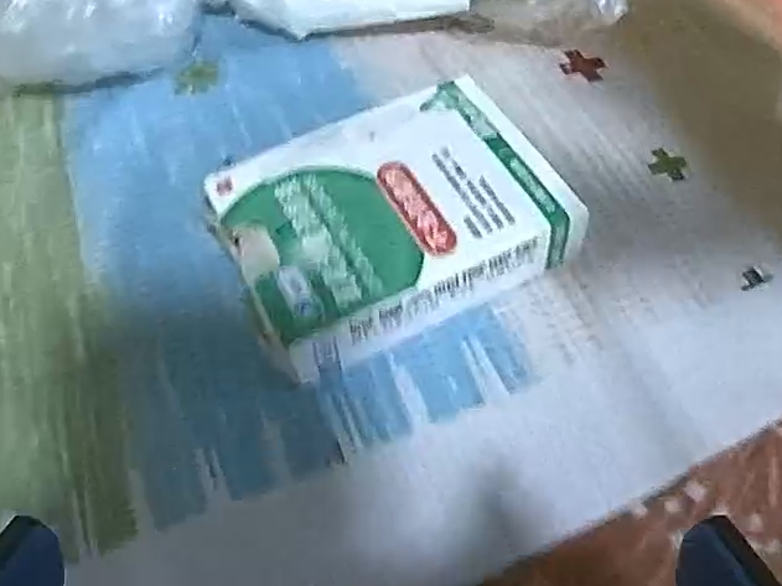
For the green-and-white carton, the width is 0.099 m.
